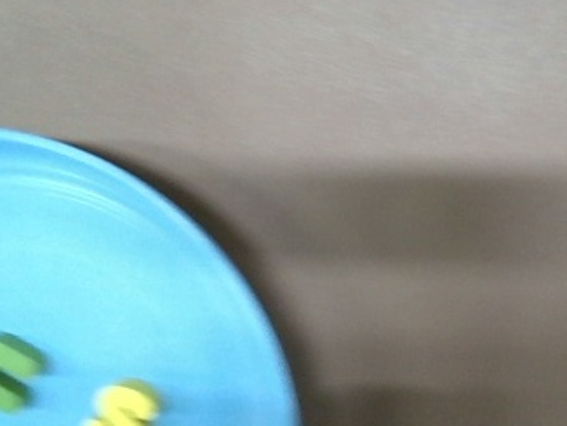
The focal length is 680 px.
Pixel (548, 115) — depth (centimetres)?
Answer:
Maybe 19.9 cm.
depth of pixel (383, 157)
Use centimetres.
Answer:
It's roughly 21.1 cm from the lens.
What's the range from the camera to pixel (315, 348) (centimetres)?
Answer:
I'd say 22.4 cm.
